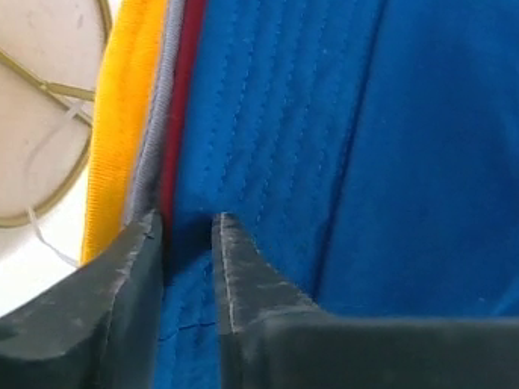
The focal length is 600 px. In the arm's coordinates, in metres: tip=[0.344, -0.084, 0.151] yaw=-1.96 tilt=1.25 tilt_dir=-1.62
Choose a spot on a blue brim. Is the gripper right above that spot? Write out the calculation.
Blue brim: at (185, 230)
Going straight down, the gripper lands at: (188, 225)
Gap right in the image ≈ -0.005 m
Gap up in the image ≈ 0.003 m
Image right, in the arm's axes = (cos(yaw), sin(yaw)) = (cos(-1.96), sin(-1.96)) = (-0.379, -0.925)
Image up, in the arm's axes = (-sin(yaw), cos(yaw)) = (0.925, -0.379)
Move = gap right × image right + gap up × image up = -0.005 × (-0.379, -0.925) + 0.003 × (0.925, -0.379) = (0.005, 0.003) m
New position = tip + move = (0.344, -0.084) + (0.005, 0.003) = (0.349, -0.081) m
Length of the move = √(0.005² + 0.003²) = 0.006 m
Lined up (within 0.02 m)? 0.006 < 0.02, so yes
